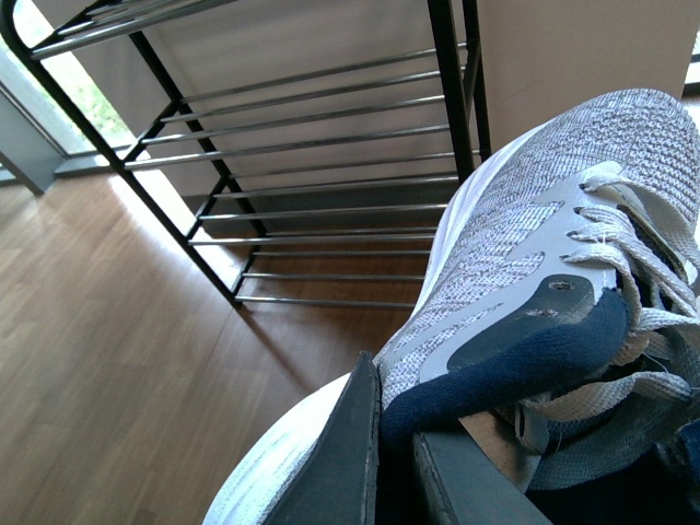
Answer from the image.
d(point (x=231, y=337), the grey knit sneaker at (x=525, y=242)): 92.8 cm
distance camera to the grey knit sneaker at (x=525, y=242): 11.0 cm
point (x=254, y=497) depth: 10.4 cm
estimated depth of point (x=206, y=310): 105.6 cm
point (x=381, y=392) camera depth: 8.1 cm
measured depth of point (x=441, y=412): 7.2 cm
